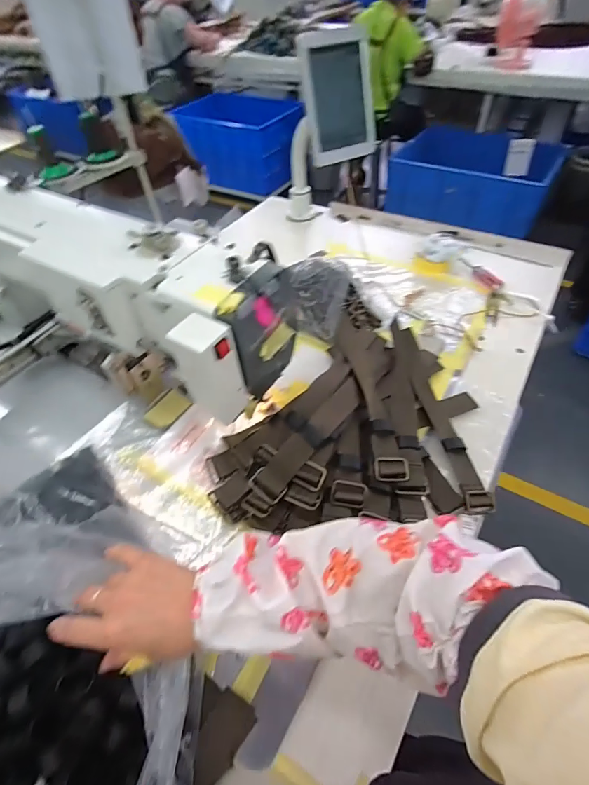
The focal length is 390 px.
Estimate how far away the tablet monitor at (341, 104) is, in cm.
77.5
